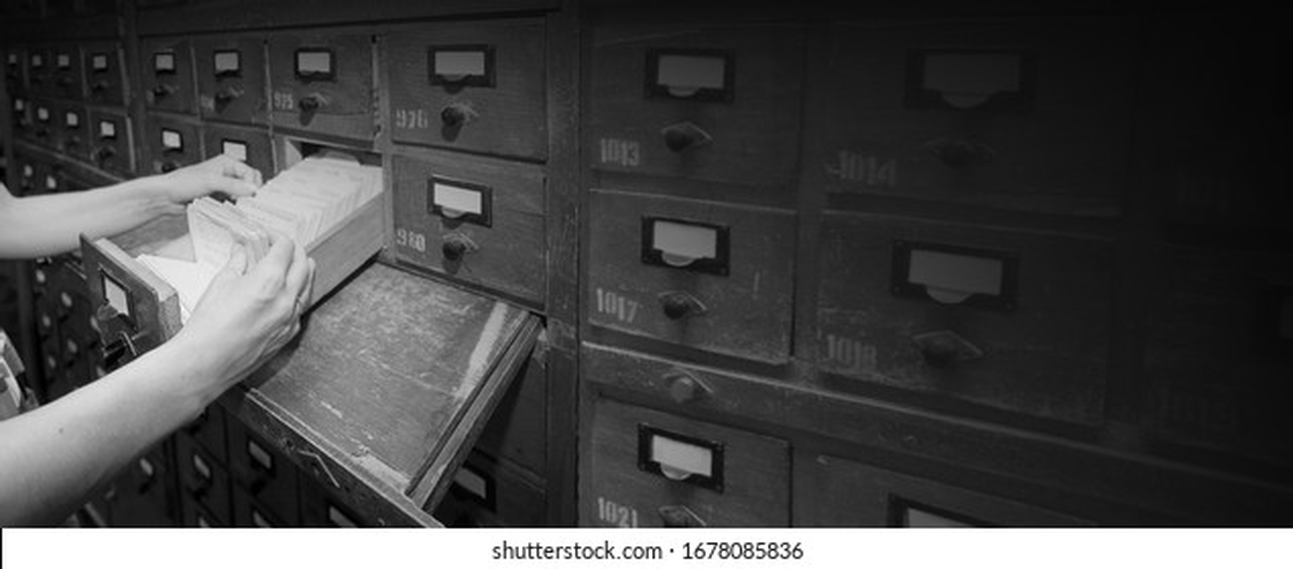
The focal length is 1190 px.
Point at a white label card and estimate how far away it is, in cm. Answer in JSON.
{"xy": [954, 275], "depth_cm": 67.9}
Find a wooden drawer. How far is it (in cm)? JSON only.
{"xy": [982, 110], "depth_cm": 65.6}
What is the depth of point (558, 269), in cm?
86.8
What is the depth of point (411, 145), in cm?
97.1
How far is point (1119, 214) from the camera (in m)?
0.63
